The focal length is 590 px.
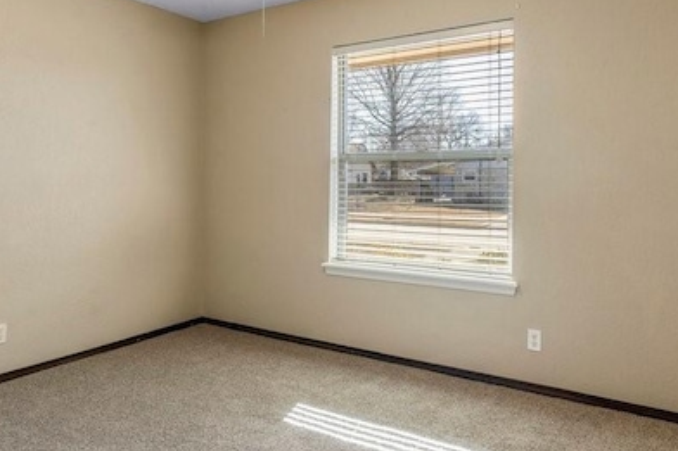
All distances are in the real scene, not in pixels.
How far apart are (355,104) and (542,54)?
1279 mm

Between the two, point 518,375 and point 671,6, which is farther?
point 518,375

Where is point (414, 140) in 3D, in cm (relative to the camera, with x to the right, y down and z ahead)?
(48, -55, 378)

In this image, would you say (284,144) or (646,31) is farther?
(284,144)

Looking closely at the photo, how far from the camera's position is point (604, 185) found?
309 centimetres

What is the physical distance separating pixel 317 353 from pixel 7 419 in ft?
6.09

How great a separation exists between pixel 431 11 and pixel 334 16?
0.71 m

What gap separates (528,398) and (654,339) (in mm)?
697

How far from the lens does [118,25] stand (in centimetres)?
393

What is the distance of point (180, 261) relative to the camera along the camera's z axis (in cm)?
458

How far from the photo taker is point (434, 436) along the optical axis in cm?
279

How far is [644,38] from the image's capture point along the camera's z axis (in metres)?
2.92

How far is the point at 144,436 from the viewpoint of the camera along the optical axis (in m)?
2.71

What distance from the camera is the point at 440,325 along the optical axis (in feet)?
12.0

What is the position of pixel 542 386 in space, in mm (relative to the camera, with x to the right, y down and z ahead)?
(1101, 867, 3328)

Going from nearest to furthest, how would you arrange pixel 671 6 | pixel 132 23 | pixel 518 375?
pixel 671 6, pixel 518 375, pixel 132 23

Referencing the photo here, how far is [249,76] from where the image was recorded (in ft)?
14.3

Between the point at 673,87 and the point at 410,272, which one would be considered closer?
the point at 673,87

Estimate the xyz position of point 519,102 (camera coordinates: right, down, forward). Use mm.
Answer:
(1011, -693, 3313)

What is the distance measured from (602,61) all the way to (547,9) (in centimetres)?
42

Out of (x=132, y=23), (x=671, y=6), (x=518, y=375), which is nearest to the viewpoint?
(x=671, y=6)

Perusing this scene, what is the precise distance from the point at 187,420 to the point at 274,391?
56 centimetres

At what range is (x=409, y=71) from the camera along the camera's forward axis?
3.76 meters
